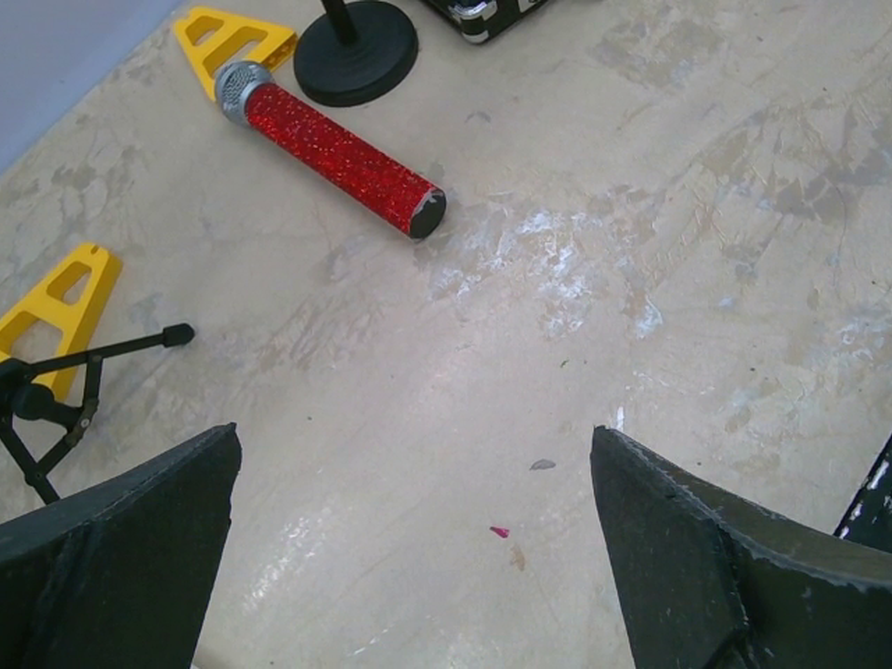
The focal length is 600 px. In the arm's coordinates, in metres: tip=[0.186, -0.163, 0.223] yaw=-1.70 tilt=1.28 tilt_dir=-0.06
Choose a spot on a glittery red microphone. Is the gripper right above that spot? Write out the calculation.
Glittery red microphone: at (406, 201)
Going straight down, the gripper lands at: (516, 537)
Offset right in the picture ~ -0.059 m
Offset up in the picture ~ 0.212 m
Picture right, in the arm's axes = (cos(yaw), sin(yaw)) = (cos(-1.70), sin(-1.70)) = (-0.129, -0.992)
Picture up, in the arm's axes = (-sin(yaw), cos(yaw)) = (0.992, -0.129)
Move = offset right * picture right + offset up * picture up = -0.059 * (-0.129, -0.992) + 0.212 * (0.992, -0.129) = (0.218, 0.031) m
Goal = tip + move = (0.186, -0.163) + (0.218, 0.031) = (0.404, -0.132) m
Length of the move = sqrt(0.218**2 + 0.031**2) = 0.220 m
Lined up (within 0.02 m)? 0.220 >= 0.02, so no
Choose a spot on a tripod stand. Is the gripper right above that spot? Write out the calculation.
Tripod stand: at (0, 393)
Going straight down, the gripper lands at: (516, 537)
Offset right in the picture ~ -0.283 m
Offset up in the picture ~ 0.075 m
Picture right, in the arm's axes = (cos(yaw), sin(yaw)) = (cos(-1.70), sin(-1.70)) = (-0.129, -0.992)
Picture up, in the arm's axes = (-sin(yaw), cos(yaw)) = (0.992, -0.129)
Move = offset right * picture right + offset up * picture up = -0.283 * (-0.129, -0.992) + 0.075 * (0.992, -0.129) = (0.111, 0.271) m
Goal = tip + move = (0.186, -0.163) + (0.111, 0.271) = (0.297, 0.108) m
Length of the move = sqrt(0.111**2 + 0.271**2) = 0.293 m
Lined up (within 0.02 m)? 0.293 >= 0.02, so no
